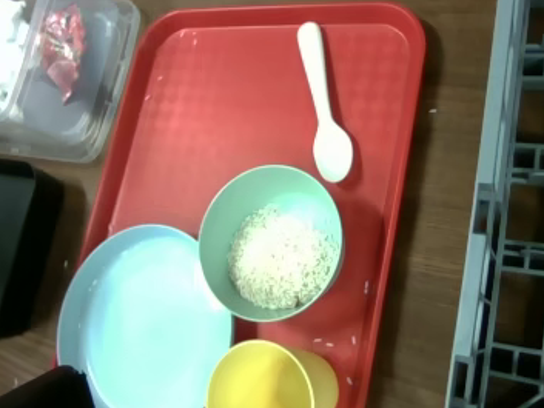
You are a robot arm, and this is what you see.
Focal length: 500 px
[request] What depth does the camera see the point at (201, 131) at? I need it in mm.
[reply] I'd say 487 millimetres.
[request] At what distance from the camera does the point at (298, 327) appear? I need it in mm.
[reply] Roughly 398 millimetres from the viewpoint.
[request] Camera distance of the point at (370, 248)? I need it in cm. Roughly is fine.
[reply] About 39 centimetres from the camera.
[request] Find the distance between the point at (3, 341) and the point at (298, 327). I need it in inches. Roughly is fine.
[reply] About 13 inches apart.
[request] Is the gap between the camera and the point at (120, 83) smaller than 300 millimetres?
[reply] No.
